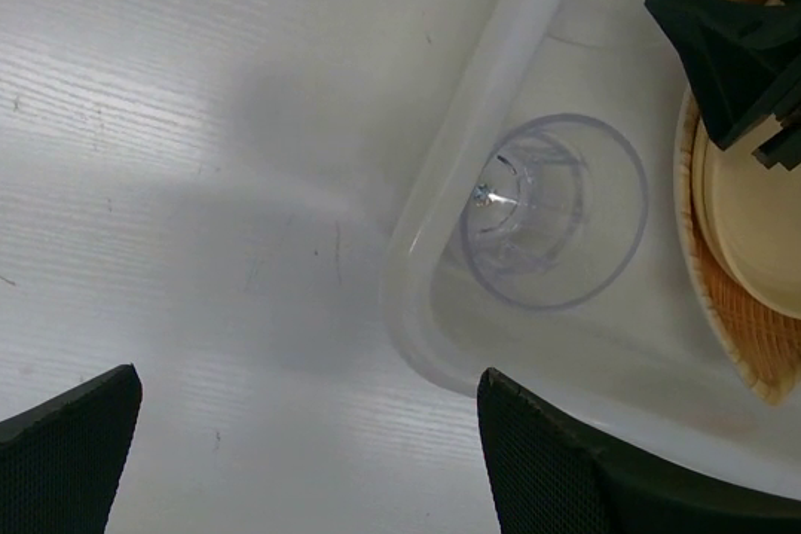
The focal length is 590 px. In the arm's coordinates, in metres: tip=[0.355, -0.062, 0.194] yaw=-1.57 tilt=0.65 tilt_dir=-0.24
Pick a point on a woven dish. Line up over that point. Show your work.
Woven dish: pixel (763, 341)
Where the gripper would land: (262, 261)
Gap right in the picture ≈ 0.273 m
Gap up in the picture ≈ -0.043 m
Picture right, in the arm's axes = (cos(yaw), sin(yaw)) = (cos(-1.57), sin(-1.57)) = (0.001, -1.000)
Picture up, in the arm's axes = (-sin(yaw), cos(yaw)) = (1.000, 0.001)
Move = gap right × picture right + gap up × picture up = 0.273 × (0.001, -1.000) + (-0.043) × (1.000, 0.001) = (-0.043, -0.273) m
New position = tip + move = (0.355, -0.062) + (-0.043, -0.273) = (0.312, -0.335) m
Length of the move = √((-0.043)² + (-0.273)²) = 0.276 m
Lined up before the move (within 0.02 m)? 0.276 ≥ 0.02, so no
